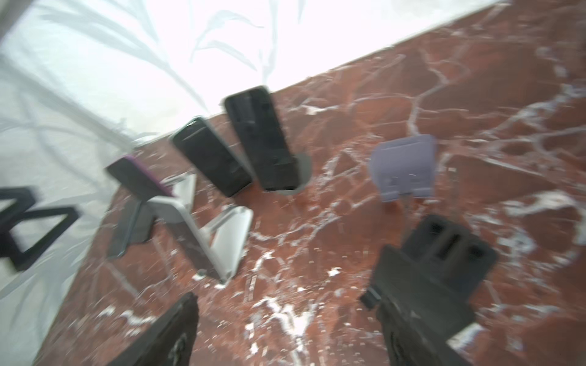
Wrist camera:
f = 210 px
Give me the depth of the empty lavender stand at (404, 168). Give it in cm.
23.9 cm from the camera.

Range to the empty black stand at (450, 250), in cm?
I'd estimate 19.0 cm.

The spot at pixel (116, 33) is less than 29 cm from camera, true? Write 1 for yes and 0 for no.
0

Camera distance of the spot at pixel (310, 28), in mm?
About 429 mm from the camera.

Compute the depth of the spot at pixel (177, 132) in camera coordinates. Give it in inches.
Maybe 13.0 in.

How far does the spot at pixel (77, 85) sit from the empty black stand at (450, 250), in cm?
Just about 90.3 cm.

